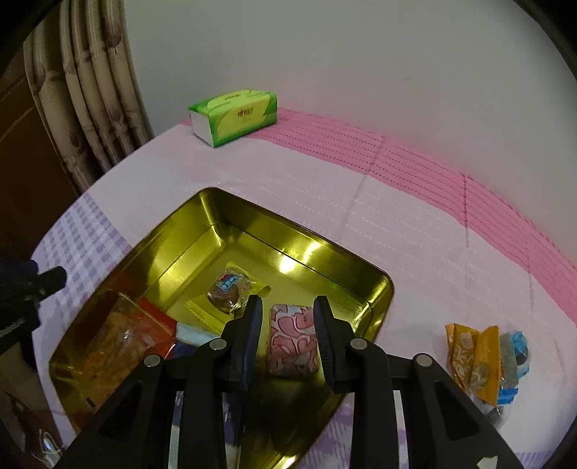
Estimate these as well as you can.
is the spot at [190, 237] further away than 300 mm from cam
No.

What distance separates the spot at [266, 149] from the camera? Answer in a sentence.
From the lens, the spot at [266, 149] is about 279 mm away.

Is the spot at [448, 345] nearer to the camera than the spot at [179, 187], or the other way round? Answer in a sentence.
In the depth comparison of the spot at [179, 187] and the spot at [448, 345], the closer one is the spot at [448, 345].

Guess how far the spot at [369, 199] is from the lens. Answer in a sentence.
The distance from the camera to the spot at [369, 199] is 215 mm.

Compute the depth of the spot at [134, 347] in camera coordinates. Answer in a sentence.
The distance between the lens and the spot at [134, 347] is 121 mm.

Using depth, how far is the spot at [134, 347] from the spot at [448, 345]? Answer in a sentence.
Measured point to point, the spot at [134, 347] and the spot at [448, 345] are 240 mm apart.

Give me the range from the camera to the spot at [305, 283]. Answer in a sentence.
From the viewpoint of this photo, the spot at [305, 283] is 173 mm away.

